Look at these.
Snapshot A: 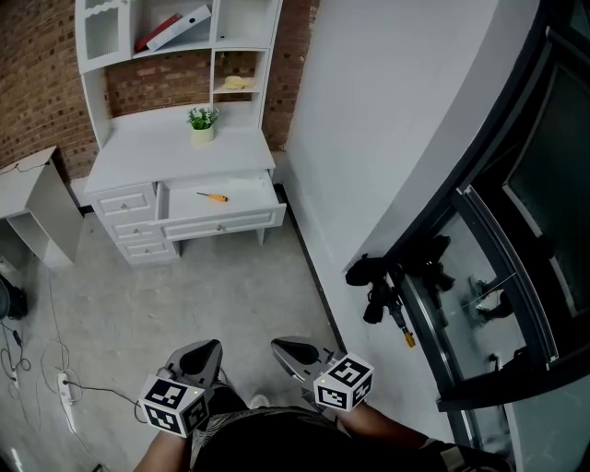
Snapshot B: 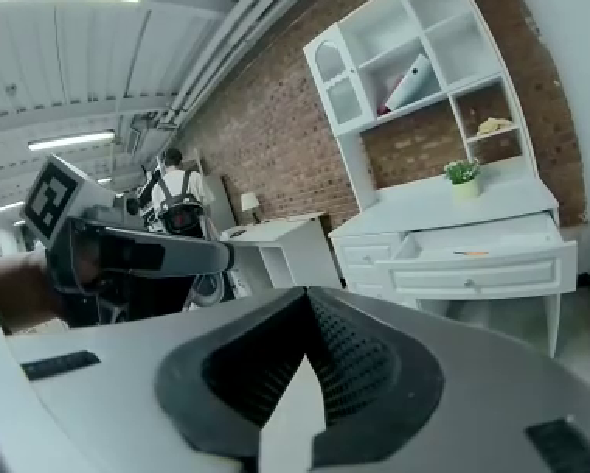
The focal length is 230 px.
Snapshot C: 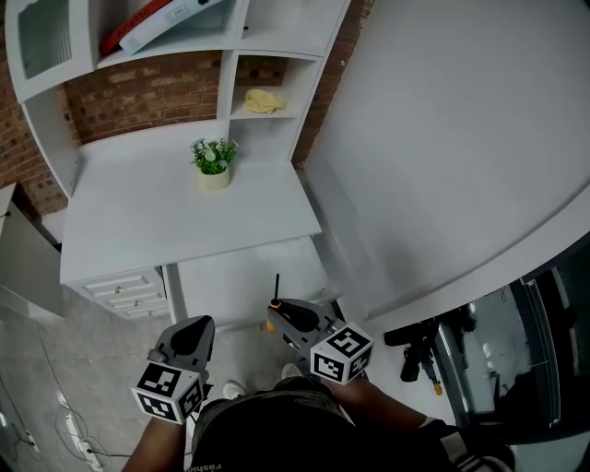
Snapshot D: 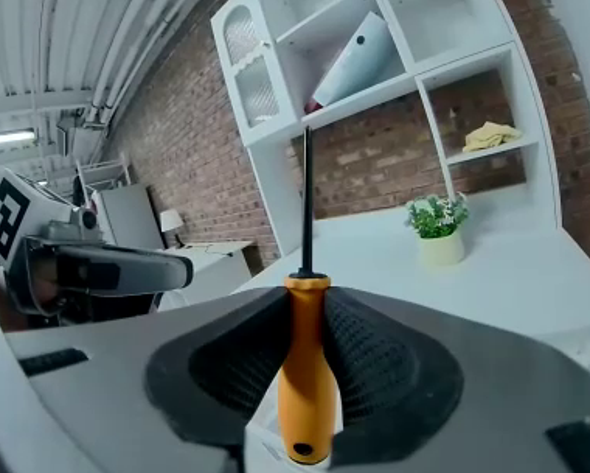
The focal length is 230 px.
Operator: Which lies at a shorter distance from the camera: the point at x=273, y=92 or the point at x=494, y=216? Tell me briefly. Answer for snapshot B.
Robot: The point at x=494, y=216 is closer to the camera.
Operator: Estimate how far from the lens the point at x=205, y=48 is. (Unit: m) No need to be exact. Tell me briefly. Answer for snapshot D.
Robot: 1.3 m from the camera.
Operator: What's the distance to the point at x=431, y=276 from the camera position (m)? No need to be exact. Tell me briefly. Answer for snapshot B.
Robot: It's 0.7 m away.
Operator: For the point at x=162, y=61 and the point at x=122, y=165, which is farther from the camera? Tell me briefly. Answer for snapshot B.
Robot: It's the point at x=122, y=165.
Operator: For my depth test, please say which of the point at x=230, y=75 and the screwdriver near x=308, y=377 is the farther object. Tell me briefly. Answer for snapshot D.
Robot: That would be the point at x=230, y=75.
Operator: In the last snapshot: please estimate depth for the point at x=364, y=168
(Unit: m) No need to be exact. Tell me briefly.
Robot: Maybe 1.0 m.
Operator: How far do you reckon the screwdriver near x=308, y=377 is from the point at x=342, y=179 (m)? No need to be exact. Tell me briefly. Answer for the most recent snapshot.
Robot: Roughly 1.0 m.
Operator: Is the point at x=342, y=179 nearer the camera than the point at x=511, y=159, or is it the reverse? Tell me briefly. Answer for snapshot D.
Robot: The point at x=511, y=159.
